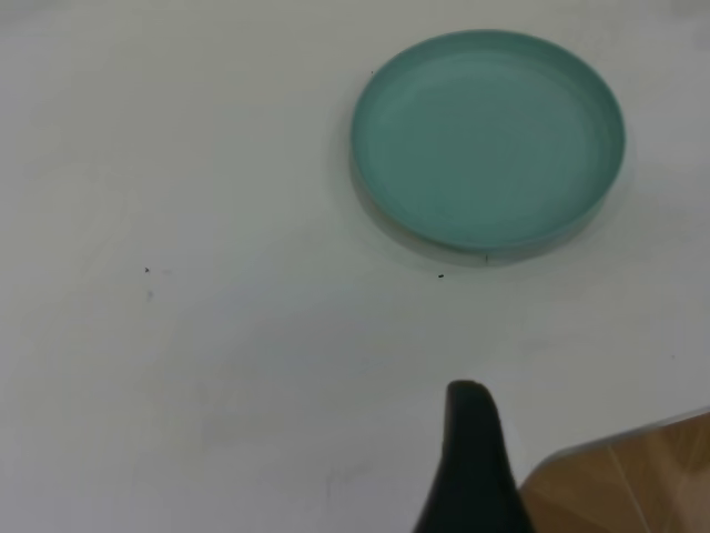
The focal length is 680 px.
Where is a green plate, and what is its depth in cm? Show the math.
Position in the image: (486, 139)
Endpoints: (352, 141), (624, 141)
Size in the image = 624 - 352 = 272 px
Real size ≈ 19.8 cm
Depth = focal length · real size / size in the image = 680 · 19.8 / 272 = 49.5 cm
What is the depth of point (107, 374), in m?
0.466
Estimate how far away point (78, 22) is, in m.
0.625
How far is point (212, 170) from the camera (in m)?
0.537
